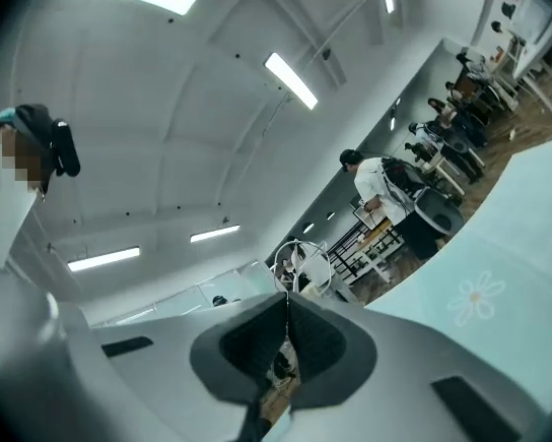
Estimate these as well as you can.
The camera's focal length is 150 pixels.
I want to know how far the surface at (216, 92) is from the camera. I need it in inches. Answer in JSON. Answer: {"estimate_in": 73.9}
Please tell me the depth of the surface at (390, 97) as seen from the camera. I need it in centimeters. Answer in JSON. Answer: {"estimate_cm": 210.7}
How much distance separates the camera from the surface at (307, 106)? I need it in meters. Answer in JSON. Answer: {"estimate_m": 2.024}
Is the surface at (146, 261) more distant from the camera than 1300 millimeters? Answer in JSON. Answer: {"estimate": true}
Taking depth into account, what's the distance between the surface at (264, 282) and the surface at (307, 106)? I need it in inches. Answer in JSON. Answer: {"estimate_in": 162.3}
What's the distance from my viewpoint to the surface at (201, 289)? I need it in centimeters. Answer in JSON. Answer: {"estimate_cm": 330.0}
